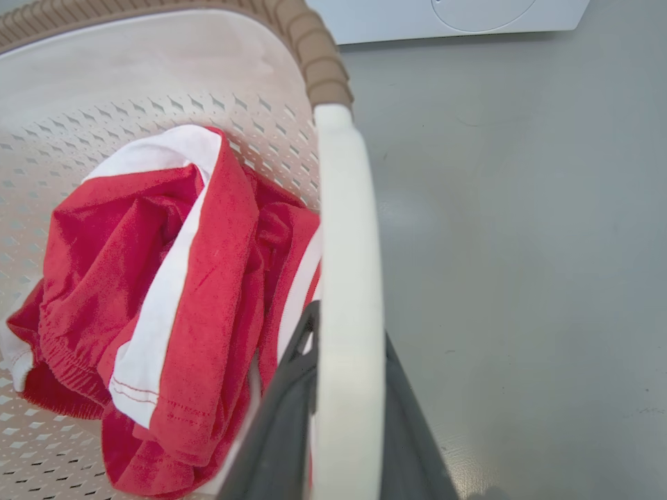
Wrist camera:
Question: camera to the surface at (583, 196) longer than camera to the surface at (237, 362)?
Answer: Yep

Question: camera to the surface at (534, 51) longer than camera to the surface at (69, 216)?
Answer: Yep

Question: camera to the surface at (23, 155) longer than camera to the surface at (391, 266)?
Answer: Nope

